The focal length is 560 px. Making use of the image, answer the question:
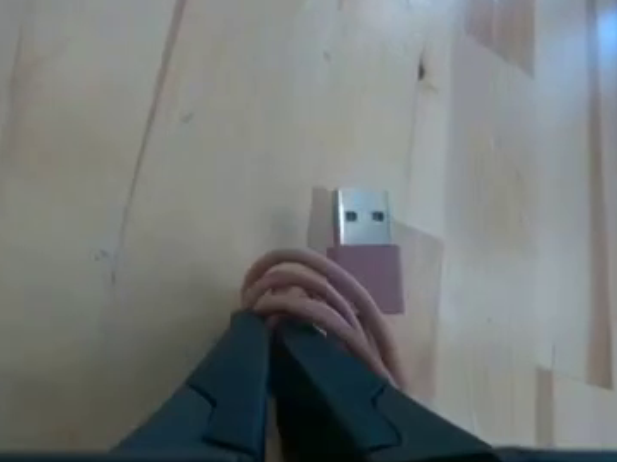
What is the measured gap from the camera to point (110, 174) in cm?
10.6

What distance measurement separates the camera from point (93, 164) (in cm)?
10.4

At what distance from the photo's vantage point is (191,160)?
0.387 ft

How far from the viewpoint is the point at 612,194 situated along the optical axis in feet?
0.76

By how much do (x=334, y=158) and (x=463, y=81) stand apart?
0.07 metres

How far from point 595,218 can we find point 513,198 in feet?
0.16

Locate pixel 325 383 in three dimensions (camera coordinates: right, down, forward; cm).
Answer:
(0.2, 2.1, 7.5)

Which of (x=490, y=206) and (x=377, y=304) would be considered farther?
(x=490, y=206)

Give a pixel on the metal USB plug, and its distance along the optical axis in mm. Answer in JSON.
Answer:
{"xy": [363, 217], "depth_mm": 136}

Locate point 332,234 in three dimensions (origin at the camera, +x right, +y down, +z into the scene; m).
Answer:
(0.005, 0.001, 0.135)

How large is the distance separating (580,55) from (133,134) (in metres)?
0.20

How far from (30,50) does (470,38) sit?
0.14 m

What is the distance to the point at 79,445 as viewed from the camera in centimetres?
9.2

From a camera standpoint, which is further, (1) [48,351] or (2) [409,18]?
(2) [409,18]

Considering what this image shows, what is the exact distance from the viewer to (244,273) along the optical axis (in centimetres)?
12.1

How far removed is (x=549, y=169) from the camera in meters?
0.21

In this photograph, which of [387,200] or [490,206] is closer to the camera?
[387,200]

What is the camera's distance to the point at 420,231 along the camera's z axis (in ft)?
0.52
